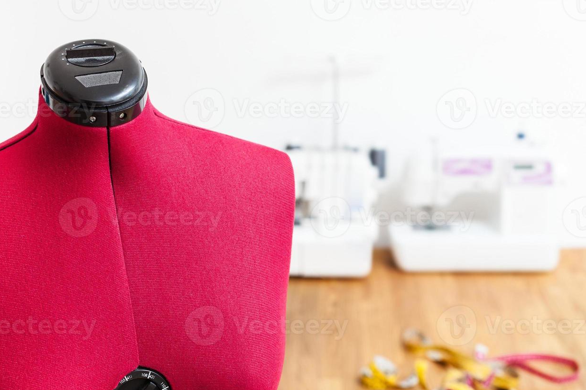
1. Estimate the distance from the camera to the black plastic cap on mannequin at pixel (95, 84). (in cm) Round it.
94cm
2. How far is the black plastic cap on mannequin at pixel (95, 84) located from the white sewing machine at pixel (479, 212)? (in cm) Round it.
193cm
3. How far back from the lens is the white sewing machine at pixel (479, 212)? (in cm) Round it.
273cm
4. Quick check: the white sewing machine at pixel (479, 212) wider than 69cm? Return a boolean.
false
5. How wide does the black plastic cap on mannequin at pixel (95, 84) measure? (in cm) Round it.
9cm
